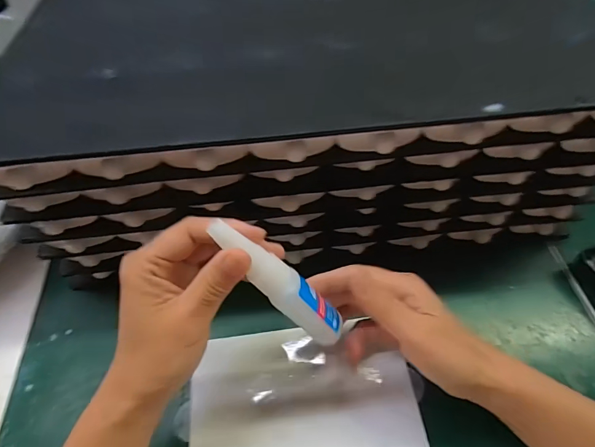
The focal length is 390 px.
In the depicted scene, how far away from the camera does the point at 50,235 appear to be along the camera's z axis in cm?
30.5

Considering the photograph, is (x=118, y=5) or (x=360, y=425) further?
(x=118, y=5)

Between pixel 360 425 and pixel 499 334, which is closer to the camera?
pixel 360 425

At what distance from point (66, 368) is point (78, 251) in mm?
104

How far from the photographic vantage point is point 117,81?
28.6 centimetres

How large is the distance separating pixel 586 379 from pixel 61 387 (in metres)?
0.425

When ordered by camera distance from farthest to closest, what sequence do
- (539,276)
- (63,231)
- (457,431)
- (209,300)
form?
1. (539,276)
2. (63,231)
3. (457,431)
4. (209,300)

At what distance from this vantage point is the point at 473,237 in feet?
1.193

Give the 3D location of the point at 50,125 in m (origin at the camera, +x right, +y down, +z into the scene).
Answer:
(-0.162, -0.064, 0.261)

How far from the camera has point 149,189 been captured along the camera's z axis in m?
0.289

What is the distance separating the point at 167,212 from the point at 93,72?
0.379ft

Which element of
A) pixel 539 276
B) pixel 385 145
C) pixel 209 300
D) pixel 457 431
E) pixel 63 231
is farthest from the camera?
pixel 539 276

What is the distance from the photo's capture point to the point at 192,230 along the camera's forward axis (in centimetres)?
22.6

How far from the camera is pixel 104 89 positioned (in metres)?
0.283

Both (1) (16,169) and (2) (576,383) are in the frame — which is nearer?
(1) (16,169)

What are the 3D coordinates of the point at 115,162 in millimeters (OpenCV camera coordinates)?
(-119, -40, 258)

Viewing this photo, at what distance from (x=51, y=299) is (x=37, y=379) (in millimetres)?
76

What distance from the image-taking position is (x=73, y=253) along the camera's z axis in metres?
0.324

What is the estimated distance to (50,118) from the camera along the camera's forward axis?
26.6cm

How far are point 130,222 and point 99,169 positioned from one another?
5.7cm

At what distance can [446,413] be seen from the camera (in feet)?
0.938

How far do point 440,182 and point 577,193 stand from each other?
0.131m

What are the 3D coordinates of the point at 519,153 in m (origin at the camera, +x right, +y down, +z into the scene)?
(0.166, -0.052, 0.285)
